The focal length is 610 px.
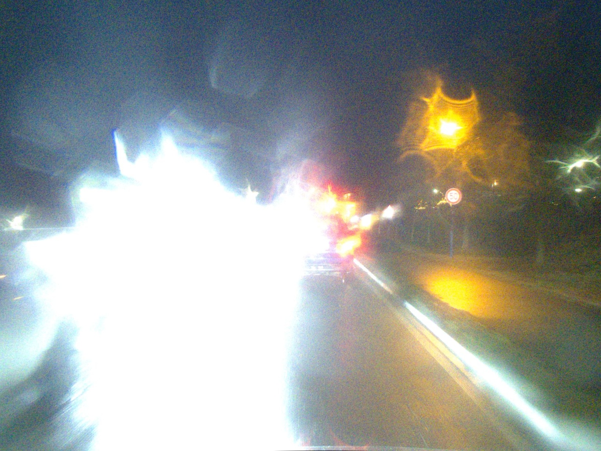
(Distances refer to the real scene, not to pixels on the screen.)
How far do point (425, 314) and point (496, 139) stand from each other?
1523 centimetres

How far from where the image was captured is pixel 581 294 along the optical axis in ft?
39.7

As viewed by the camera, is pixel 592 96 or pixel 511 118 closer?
pixel 511 118

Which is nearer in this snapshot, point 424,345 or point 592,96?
point 424,345

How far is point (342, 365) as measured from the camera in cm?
688

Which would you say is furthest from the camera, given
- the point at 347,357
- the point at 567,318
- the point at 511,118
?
the point at 511,118

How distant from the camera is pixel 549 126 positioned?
20.8m

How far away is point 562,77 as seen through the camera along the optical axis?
68.4ft

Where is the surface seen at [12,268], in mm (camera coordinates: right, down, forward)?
(-2205, 314, 4741)

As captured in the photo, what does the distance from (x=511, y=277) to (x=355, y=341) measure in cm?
883

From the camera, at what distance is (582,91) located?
20.0 metres

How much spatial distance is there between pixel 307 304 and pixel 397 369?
4915mm

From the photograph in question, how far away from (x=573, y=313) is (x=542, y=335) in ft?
7.28

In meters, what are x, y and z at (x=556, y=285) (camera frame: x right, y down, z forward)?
(5.92, 1.31, 13.84)

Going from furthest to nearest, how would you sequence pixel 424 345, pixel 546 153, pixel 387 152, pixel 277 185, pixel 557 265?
pixel 387 152
pixel 546 153
pixel 557 265
pixel 277 185
pixel 424 345

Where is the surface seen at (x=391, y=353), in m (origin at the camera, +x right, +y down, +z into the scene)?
(1.09, 1.46, 7.24)

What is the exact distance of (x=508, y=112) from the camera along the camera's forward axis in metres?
19.8

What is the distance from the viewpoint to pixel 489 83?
21019 mm

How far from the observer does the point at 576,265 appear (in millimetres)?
20437

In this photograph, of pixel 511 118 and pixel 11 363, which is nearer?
pixel 11 363

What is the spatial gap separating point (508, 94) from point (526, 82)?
272 cm

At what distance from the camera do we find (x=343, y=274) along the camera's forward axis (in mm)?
13800

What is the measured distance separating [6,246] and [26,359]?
0.89 m
